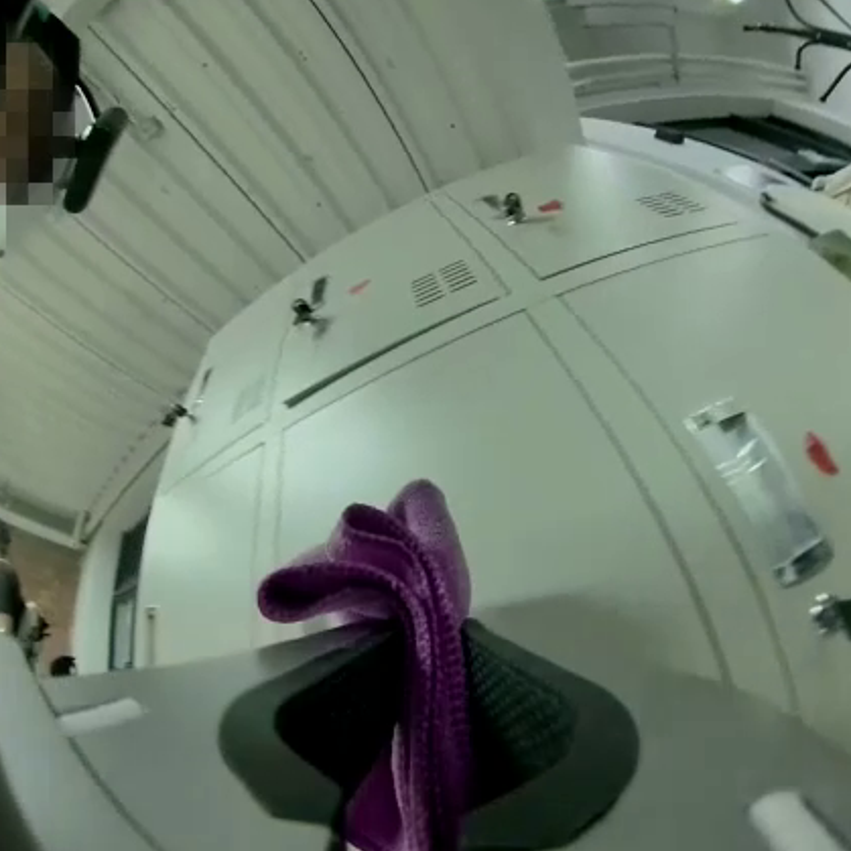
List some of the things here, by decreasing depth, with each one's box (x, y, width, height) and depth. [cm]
white metal locker: [160, 284, 128, 203]; 40.4 cm
white metal locker: [276, 199, 230, 205]; 34.0 cm
white metal locker: [134, 447, 130, 219]; 26.5 cm
white metal locker: [276, 315, 445, 363]; 15.4 cm

